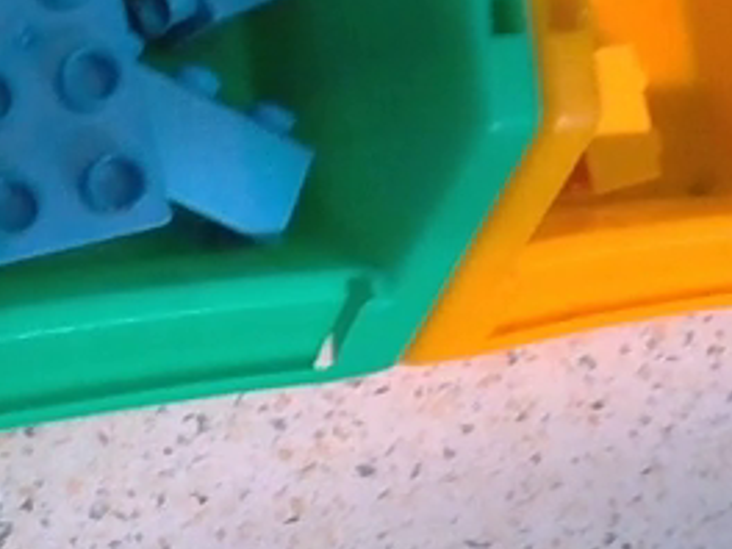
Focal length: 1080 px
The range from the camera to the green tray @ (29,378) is 17 cm.
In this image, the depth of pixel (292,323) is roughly 19 cm.
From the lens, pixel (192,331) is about 18 cm away.
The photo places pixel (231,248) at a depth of 19 cm.
